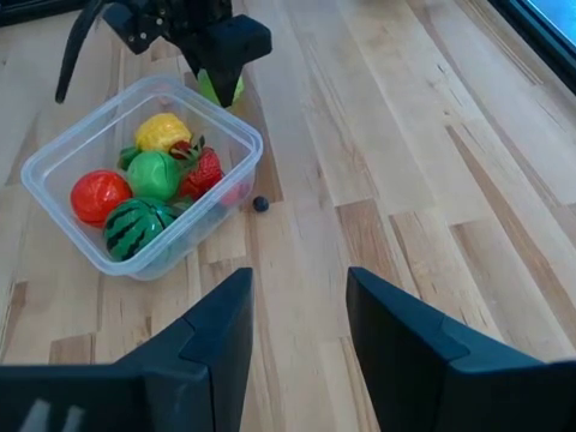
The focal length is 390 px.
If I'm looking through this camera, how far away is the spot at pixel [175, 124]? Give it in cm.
Approximately 39 cm

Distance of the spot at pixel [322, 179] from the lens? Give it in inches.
Approximately 16 in

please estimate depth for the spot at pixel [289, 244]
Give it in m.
Approximately 0.36 m

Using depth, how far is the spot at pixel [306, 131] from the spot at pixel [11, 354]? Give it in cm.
Approximately 35 cm

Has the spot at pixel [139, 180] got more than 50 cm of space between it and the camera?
No

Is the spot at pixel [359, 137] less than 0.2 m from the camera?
No

